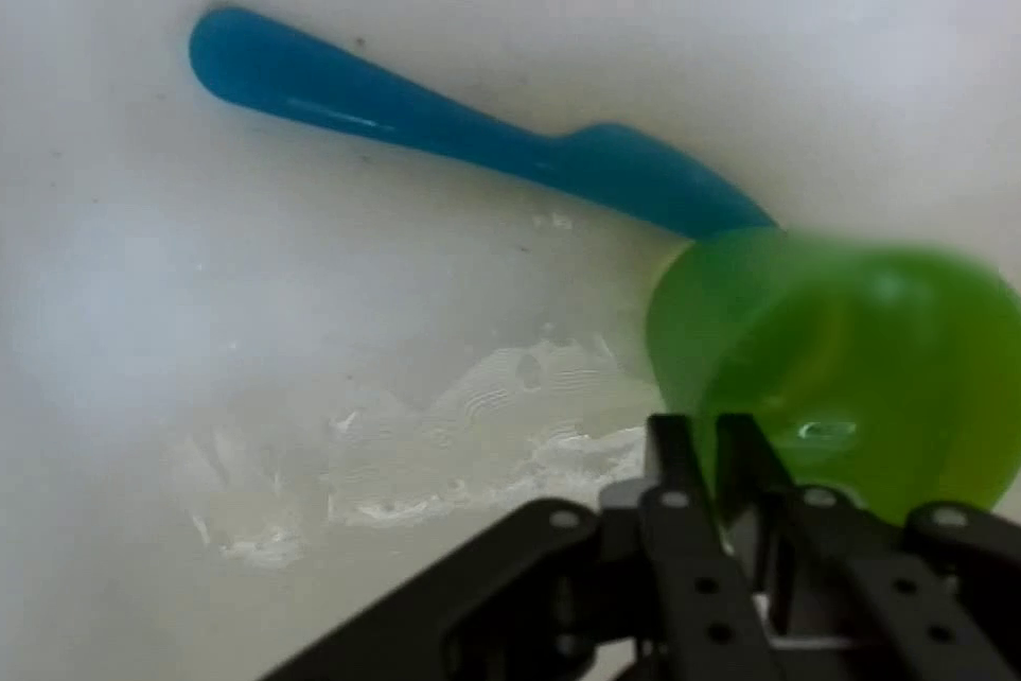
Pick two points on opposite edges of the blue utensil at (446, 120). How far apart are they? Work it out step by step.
Actual size ≈ 16.2 cm
Opposite edges: (190, 41), (772, 221)
Apparent size = sqrt((772 - 190)^2 + (221 - 41)^2) = 609 px
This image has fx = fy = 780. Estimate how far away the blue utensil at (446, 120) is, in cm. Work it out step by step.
Distance from the camera = focal length * actual size / apparent size = 780 * 16.2 / 609 = 20.7 cm
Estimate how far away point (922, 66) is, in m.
0.23
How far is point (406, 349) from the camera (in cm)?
22.8
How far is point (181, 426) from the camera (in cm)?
22.2
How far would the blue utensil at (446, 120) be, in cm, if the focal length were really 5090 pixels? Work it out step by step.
Distance from the camera = focal length * actual size / apparent size = 5090 * 16.2 / 609 = 135.4 cm
